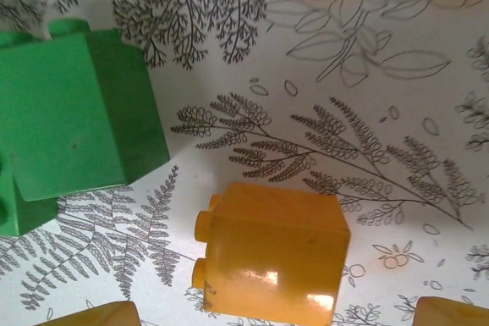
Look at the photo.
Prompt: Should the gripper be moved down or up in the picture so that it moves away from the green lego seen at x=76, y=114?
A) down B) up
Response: A) down

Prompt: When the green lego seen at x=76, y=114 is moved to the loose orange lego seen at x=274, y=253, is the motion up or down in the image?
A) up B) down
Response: B) down

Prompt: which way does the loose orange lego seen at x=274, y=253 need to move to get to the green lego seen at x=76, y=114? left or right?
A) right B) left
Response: B) left

